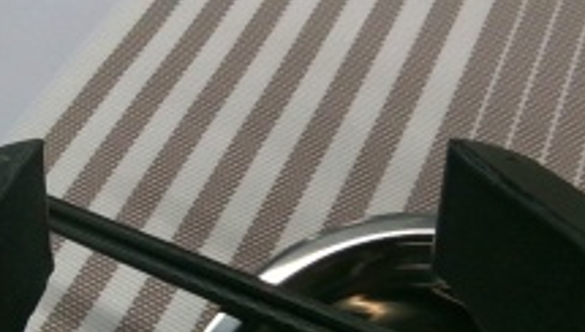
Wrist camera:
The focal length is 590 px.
- the thin black stick at (273, 303) to pixel (346, 287) dist: 3.1 cm
- Euclidean pixel (314, 44)–pixel (521, 172): 17.4 cm
- pixel (521, 172)/pixel (287, 297) closer to camera: Pixel (521, 172)
- the thin black stick at (273, 303) camera range: 13.8 cm
- range to pixel (123, 69): 24.3 cm
- camera range to pixel (314, 44): 25.5 cm
- est. distance pixel (140, 281) to pixel (123, 69): 9.3 cm
